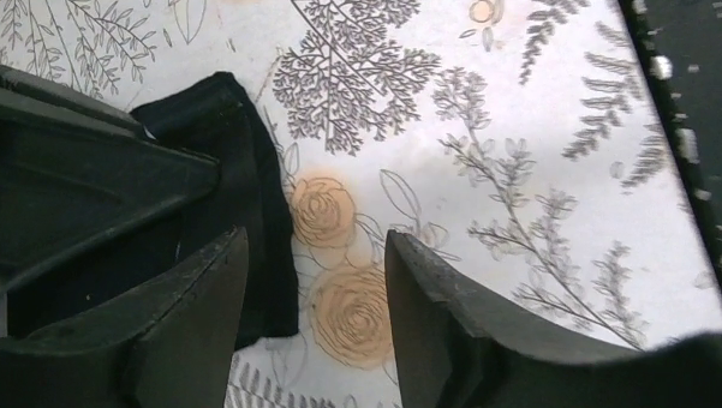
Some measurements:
Q1. Next, the distance between the spot at (576, 313) and the spot at (260, 275). Give it in inches.
A1. around 4.3 inches

Q2. Please estimate how far the spot at (579, 305) lies from the spot at (530, 88). Give it in inches.
A2. around 2.9 inches

Q3. At what distance from the camera does the spot at (579, 305) appear in inches?
A3. around 7.1 inches

Q4. Please determine how far apart the spot at (332, 108) and the spot at (455, 48) are. Give it in inches.
A4. around 1.9 inches

Q5. Estimate depth: the spot at (530, 88). Give it in inches.
A5. around 6.9 inches

Q6. the depth at the spot at (332, 108) in inches?
A6. around 7.4 inches

